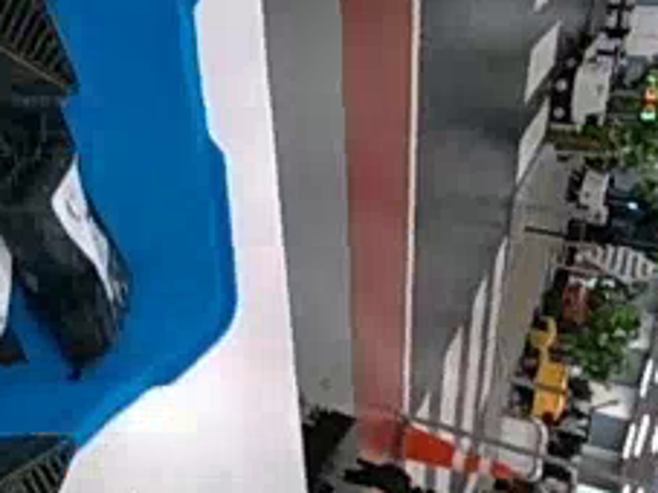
Tell me how far it is between point [505, 126] and point [450, 401]. I need it in m.
Answer:
2.59
Measure the straight-line distance from point [155, 213] to point [13, 140]. I need it in m.
Answer:
0.11
So how far is point [285, 18] from point [395, 129], in m?
Answer:
1.37
